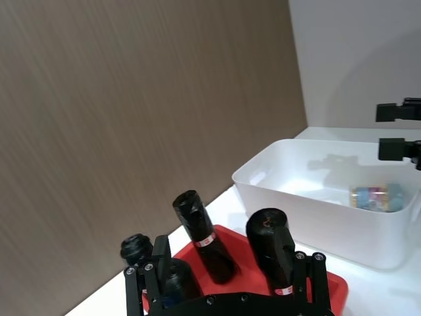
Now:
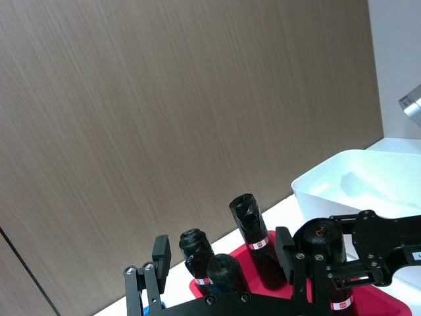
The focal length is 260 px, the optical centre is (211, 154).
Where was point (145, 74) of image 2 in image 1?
[64, 64]
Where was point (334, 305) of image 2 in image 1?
[283, 290]
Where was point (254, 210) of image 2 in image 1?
[199, 207]
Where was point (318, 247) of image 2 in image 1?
[267, 238]
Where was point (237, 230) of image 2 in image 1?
[182, 228]
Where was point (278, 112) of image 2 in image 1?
[214, 105]
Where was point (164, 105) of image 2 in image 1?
[91, 99]
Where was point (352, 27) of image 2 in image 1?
[277, 24]
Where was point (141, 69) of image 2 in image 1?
[60, 58]
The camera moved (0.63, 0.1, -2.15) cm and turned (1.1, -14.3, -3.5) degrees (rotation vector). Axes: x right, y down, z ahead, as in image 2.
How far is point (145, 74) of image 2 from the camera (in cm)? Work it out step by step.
In image 1: (64, 64)
Lens distortion: small
With the camera's turn undone = (64, 64) rotated by (-1.1, 14.3, 3.5) degrees = (146, 72)
Disparity in y = 72 - 74 = -2 px, too small to triangulate
Depth ≈ 50.3 cm
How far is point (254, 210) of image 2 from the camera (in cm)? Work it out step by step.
In image 1: (199, 207)
Lens distortion: small
With the camera's turn undone = (199, 207) rotated by (-1.1, 14.3, 3.5) degrees = (261, 214)
Disparity in x = 261 - 254 = 7 px, too small to triangulate
Depth ≈ 39.9 cm
